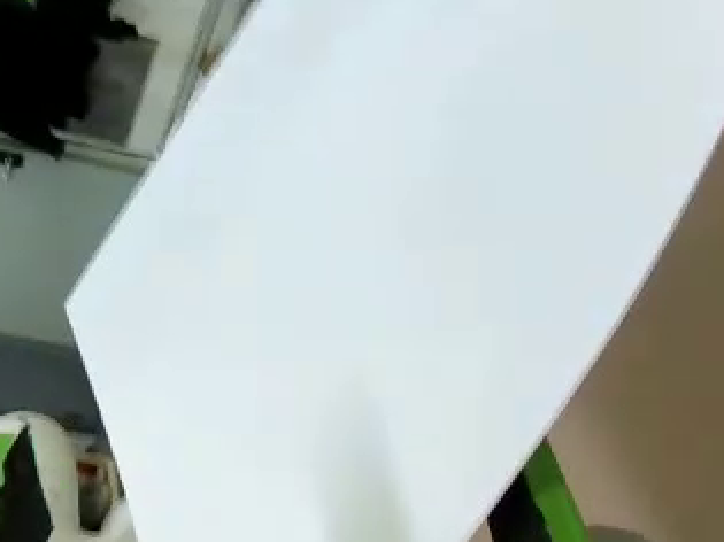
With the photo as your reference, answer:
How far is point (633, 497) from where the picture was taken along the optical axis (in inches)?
15.05

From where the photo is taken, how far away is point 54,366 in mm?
4450

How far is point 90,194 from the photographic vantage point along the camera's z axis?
405.5cm

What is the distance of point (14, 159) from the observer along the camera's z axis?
386.2cm

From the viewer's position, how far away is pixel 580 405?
0.43 meters

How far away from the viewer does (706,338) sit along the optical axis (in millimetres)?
359

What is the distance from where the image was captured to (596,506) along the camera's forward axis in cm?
40.3

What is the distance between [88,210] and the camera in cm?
409.4

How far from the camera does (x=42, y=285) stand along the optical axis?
422.5cm

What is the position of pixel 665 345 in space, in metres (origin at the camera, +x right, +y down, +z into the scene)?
(0.146, 0.037, 0.382)
